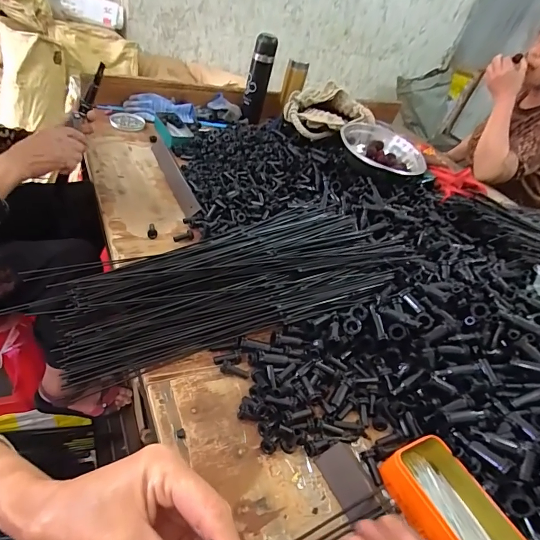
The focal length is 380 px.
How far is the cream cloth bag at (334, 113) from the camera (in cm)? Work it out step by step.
Edges: (283, 108), (375, 121)
Physical size ≈ 26.0 cm
Size in the image = √((375 − 283)² + (121 − 108)²) = 93 px
Depth = focal length × physical size ÷ size in the image = 380 × 26.0 ÷ 93 = 106.2 cm
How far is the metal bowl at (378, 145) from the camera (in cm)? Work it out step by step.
Edges: (341, 128), (425, 172)
Physical size ≈ 24.5 cm
Size in the image = √((425 − 341)² + (172 − 128)²) = 95 px
Depth = focal length × physical size ÷ size in the image = 380 × 24.5 ÷ 95 = 98.0 cm
